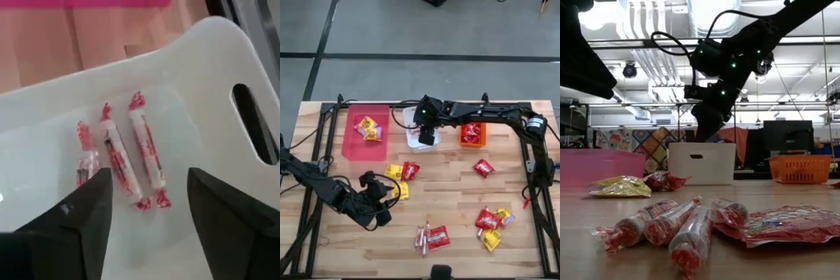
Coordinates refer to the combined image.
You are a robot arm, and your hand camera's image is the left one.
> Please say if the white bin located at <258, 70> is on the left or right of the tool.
Easy: right.
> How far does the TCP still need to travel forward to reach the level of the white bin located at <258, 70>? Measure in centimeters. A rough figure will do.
Still 6 cm.
